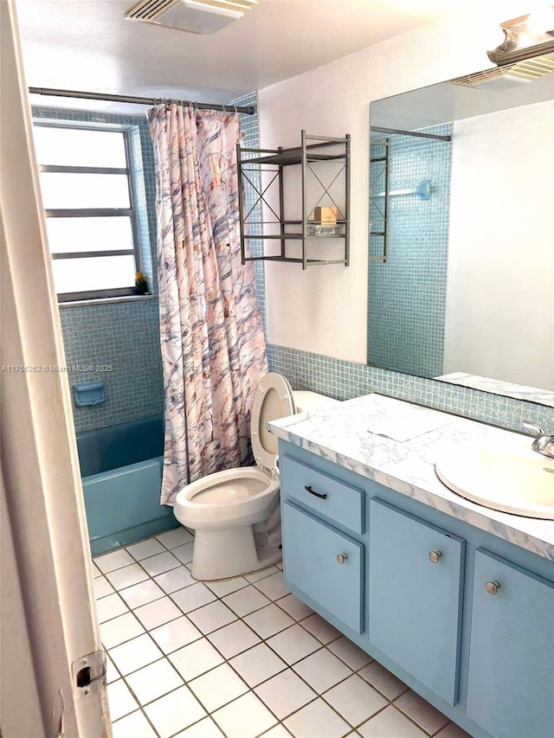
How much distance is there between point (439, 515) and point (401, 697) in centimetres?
77

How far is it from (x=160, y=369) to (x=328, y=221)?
1828 millimetres

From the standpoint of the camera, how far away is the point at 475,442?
6.40 feet

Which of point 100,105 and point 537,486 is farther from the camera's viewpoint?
point 100,105

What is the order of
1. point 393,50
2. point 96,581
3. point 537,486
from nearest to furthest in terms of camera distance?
point 537,486, point 393,50, point 96,581

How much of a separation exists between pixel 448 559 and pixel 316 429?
0.70m

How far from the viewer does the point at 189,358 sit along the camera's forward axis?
2.85m

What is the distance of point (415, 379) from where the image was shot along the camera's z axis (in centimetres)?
238

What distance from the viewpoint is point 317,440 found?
2045 mm

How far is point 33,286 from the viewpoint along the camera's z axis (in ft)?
1.68

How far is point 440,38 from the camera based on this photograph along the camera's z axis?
79.9 inches

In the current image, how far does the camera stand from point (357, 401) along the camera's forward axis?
2500 millimetres

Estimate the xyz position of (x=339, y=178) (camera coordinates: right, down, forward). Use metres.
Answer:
(0.28, -0.85, 2.56)

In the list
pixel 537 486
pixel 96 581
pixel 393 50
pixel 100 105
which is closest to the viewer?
pixel 537 486

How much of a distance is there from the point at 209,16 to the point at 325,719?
7.45 ft

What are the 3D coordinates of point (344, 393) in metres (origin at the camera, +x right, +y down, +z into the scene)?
(0.33, 0.12, 2.76)

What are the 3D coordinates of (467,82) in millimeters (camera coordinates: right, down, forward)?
(654, -986, 1979)

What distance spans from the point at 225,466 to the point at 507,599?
184 centimetres

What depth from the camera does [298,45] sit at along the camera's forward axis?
7.34ft

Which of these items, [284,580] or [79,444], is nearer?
[284,580]

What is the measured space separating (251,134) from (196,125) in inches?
15.3

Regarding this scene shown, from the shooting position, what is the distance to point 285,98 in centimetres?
278

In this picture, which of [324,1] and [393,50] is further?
[393,50]
